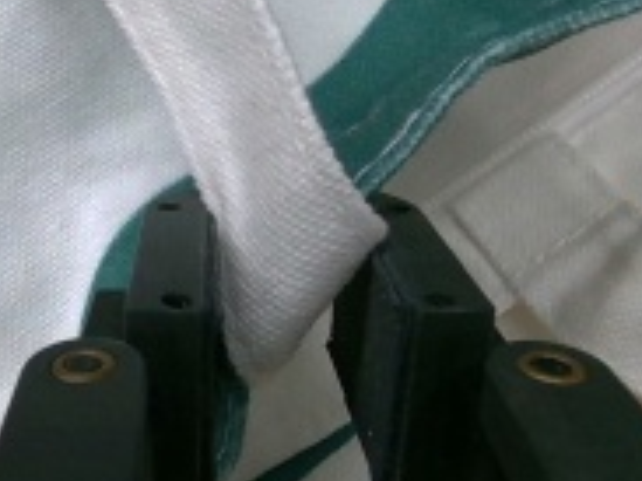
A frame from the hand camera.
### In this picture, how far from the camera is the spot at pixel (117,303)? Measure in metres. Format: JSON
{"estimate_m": 0.091}

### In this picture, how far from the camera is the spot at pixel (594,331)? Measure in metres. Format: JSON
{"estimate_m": 0.127}

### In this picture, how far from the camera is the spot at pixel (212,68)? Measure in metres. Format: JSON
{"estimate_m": 0.100}

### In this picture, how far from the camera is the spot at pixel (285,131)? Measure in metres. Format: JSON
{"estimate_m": 0.095}

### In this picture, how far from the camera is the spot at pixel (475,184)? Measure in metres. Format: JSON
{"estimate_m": 0.144}

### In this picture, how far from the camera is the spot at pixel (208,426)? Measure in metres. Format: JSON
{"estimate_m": 0.082}

